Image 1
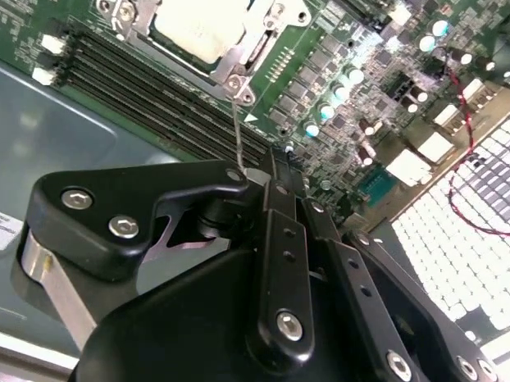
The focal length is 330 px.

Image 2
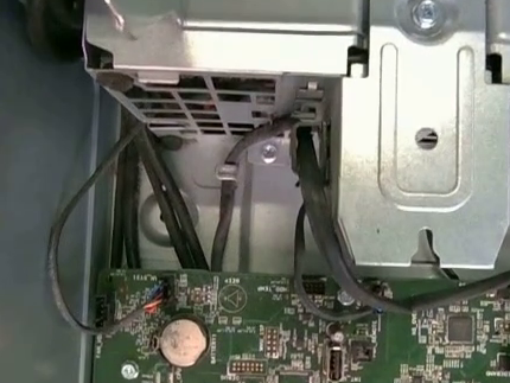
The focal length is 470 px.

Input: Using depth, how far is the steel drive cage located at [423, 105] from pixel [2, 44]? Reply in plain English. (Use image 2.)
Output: The distance is about 0.119 meters.
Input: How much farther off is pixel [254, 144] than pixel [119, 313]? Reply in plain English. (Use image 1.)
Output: 0.161 meters.
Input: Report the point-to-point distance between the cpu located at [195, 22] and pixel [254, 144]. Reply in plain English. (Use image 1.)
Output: roughly 0.081 meters
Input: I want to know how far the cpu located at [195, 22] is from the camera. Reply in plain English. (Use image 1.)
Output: Its depth is about 0.174 meters.
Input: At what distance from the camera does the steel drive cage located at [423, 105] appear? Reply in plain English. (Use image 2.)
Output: That's 0.130 meters.
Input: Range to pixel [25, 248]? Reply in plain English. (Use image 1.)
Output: Roughly 0.076 meters from the viewpoint.
